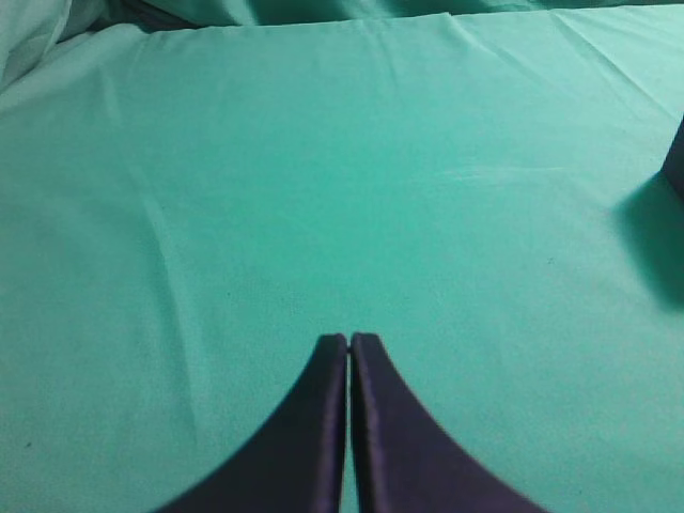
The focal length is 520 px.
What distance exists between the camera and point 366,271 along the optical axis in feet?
1.052

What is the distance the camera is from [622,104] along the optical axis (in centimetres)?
45.5

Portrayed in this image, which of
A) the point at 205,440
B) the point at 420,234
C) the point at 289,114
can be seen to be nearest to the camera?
the point at 205,440

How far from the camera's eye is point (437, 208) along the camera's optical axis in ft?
1.182

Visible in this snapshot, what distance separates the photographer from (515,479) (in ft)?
0.740

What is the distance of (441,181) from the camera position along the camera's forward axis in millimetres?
383

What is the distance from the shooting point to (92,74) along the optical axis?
53.0 centimetres

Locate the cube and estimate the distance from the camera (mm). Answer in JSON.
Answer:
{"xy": [675, 160], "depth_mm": 361}

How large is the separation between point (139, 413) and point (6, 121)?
1.116ft

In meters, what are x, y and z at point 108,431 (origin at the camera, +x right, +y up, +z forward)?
(-0.113, -0.093, 0.256)

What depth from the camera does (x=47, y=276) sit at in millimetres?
333

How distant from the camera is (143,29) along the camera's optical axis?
61.8 cm

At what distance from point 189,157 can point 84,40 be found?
10.29 inches

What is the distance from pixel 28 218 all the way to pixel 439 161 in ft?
0.982

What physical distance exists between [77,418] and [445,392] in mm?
181

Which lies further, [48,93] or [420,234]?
[48,93]

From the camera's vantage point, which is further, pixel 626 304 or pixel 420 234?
pixel 420 234

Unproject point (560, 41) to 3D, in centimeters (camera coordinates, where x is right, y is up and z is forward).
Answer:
(22.4, 20.3, 54.5)
